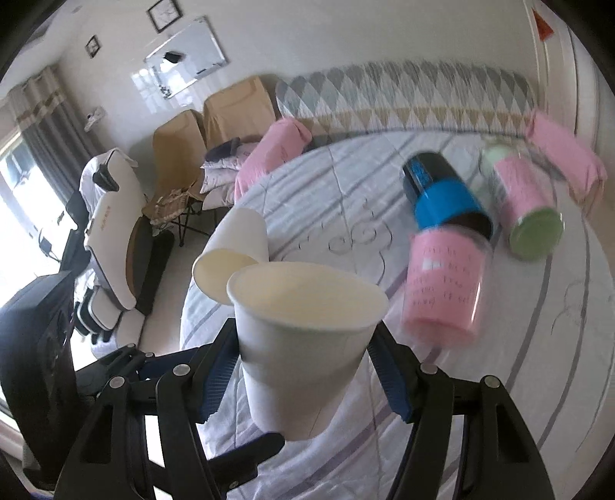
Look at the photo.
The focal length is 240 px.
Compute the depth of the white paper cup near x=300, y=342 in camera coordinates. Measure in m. I'd estimate 0.077 m.
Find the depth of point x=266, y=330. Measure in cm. Depth: 7.9 cm.
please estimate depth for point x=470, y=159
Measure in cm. It's 25.6 cm away.
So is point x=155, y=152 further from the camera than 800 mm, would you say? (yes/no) yes
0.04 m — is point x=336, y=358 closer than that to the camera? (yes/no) no
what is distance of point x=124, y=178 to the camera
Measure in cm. I'd say 125.6 cm.
